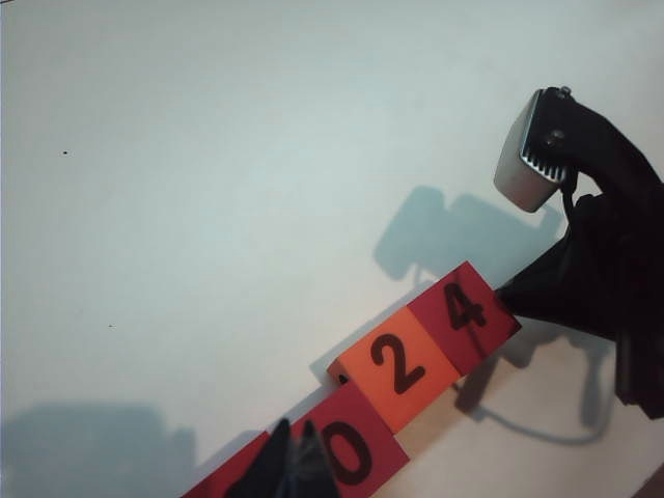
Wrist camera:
depth reading for the surface at (x=10, y=466) (cm)	26.0
the surface at (x=39, y=139) to the surface at (x=163, y=388) dist (cm)	19.9
the surface at (x=39, y=139) depth (cm)	33.4
